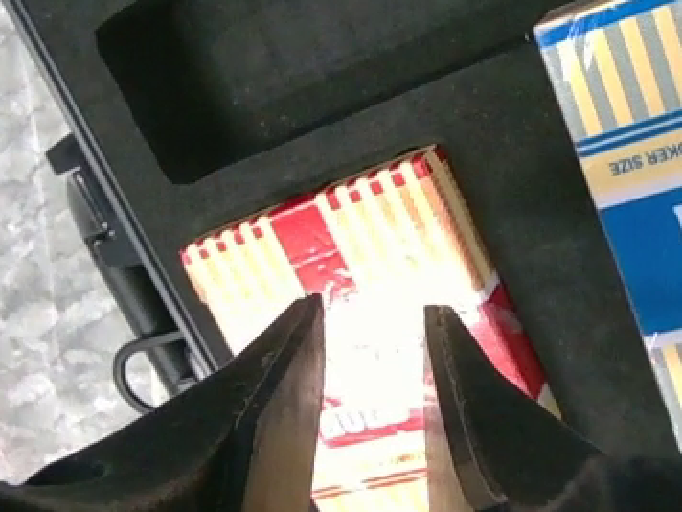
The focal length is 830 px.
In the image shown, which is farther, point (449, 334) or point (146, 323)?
point (146, 323)

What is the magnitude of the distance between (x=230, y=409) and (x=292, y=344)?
0.082ft

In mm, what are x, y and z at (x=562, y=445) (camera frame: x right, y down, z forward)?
(22, 19, 83)

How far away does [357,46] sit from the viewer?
189mm

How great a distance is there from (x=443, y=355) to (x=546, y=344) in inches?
2.83

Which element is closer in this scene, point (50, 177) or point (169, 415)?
point (169, 415)

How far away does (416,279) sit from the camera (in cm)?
17.3

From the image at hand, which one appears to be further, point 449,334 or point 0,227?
point 0,227

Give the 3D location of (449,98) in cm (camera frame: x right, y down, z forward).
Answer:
(2.2, -3.1, 16.4)

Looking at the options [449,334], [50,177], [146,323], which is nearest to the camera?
[449,334]

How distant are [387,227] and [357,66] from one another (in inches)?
1.71

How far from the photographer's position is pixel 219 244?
189mm

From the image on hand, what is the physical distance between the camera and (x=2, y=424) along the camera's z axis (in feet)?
1.134

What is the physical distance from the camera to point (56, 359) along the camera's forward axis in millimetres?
318

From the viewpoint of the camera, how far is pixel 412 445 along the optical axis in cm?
19.2

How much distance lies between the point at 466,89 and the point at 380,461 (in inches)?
3.52

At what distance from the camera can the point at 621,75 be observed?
0.129 metres

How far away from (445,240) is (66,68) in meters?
0.099

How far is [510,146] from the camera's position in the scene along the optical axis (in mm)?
163

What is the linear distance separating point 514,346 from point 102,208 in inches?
4.30

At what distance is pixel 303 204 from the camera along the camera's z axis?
177mm

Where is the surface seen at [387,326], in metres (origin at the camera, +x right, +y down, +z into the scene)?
(0.010, 0.015, 0.180)

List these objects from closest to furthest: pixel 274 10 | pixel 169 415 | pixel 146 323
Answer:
pixel 169 415 → pixel 274 10 → pixel 146 323
